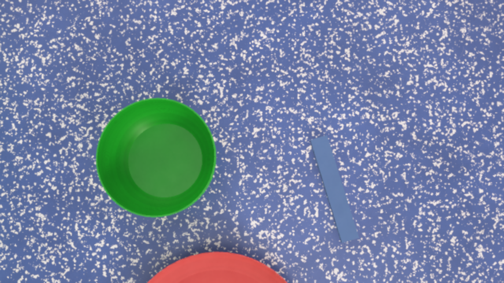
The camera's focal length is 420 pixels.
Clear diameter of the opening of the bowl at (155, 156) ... 10.5 cm
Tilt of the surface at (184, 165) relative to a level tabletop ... 0°
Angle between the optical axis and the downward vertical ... 7°
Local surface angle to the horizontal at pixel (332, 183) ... 0°
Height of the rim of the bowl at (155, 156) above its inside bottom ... 4.1 cm
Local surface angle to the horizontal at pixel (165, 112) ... 59°
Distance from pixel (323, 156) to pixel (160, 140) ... 16.4 cm
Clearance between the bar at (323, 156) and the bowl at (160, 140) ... 9.8 cm
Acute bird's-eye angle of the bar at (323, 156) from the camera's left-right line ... 74°
